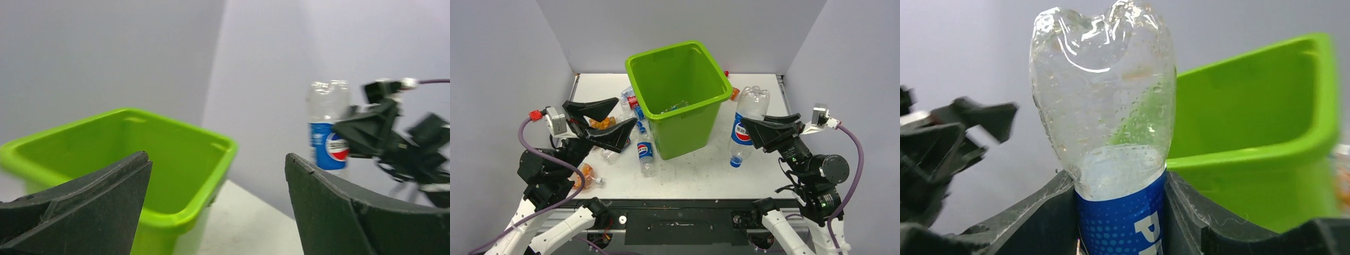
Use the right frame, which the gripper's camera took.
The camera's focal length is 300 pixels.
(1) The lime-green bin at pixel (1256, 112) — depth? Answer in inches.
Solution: ~21.1in
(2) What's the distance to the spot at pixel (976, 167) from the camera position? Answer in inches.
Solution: ~31.0in
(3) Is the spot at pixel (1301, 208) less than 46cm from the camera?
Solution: Yes
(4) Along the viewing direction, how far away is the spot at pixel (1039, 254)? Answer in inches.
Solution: ~2.8in
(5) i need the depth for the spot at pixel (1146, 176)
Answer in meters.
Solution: ~0.105m
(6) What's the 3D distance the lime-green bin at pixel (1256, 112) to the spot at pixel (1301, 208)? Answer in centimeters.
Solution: ~27.0cm
